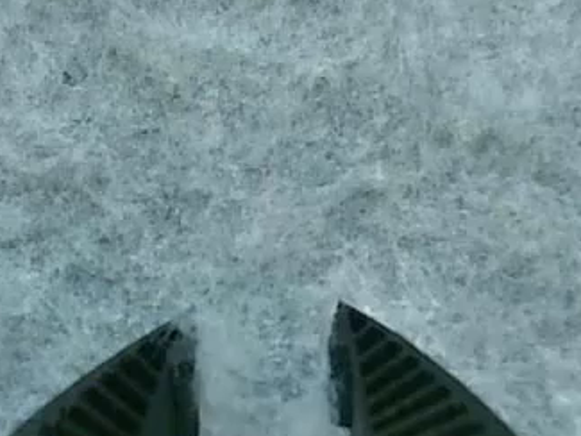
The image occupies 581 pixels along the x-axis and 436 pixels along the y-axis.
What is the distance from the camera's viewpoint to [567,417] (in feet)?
0.42

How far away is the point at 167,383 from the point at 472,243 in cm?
5.3

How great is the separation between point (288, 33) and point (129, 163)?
1.34 inches

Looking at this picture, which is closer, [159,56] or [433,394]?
[433,394]

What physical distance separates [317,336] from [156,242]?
3.0 cm

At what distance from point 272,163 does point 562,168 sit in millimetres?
46

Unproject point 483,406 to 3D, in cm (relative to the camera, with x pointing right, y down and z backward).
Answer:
(2.5, 2.5, -10.9)

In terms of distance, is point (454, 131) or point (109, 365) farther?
point (454, 131)

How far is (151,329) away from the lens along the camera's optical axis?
0.13m

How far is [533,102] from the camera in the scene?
0.435 feet

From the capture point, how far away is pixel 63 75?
13.3 centimetres

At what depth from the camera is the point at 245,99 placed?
0.13 metres

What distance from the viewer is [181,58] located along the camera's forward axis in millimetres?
133

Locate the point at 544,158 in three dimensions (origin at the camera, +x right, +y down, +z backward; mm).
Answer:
(40, -10, -132)

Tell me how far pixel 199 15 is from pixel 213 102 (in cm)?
1.5

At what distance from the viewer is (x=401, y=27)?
134 millimetres

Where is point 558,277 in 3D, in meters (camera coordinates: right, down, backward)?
(0.042, 0.009, -0.130)

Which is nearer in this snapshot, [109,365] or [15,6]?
[109,365]

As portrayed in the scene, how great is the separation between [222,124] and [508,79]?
4.7cm

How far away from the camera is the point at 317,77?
5.23 inches

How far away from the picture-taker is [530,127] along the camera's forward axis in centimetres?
13.2
